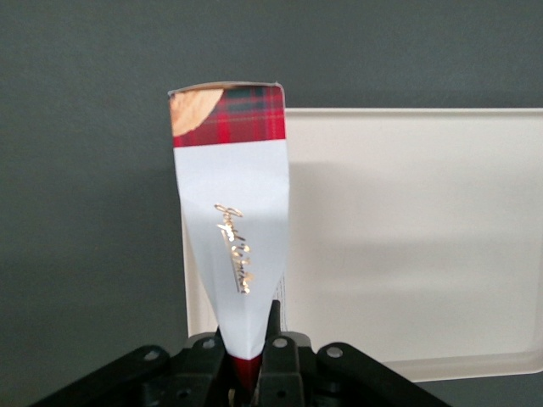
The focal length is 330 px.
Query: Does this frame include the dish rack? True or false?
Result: False
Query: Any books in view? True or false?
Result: False
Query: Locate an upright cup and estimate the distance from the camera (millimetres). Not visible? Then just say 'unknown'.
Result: unknown
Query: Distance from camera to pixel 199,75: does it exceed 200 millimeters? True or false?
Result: True
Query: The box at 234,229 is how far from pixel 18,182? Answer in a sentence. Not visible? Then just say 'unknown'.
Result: They're about 270 millimeters apart.
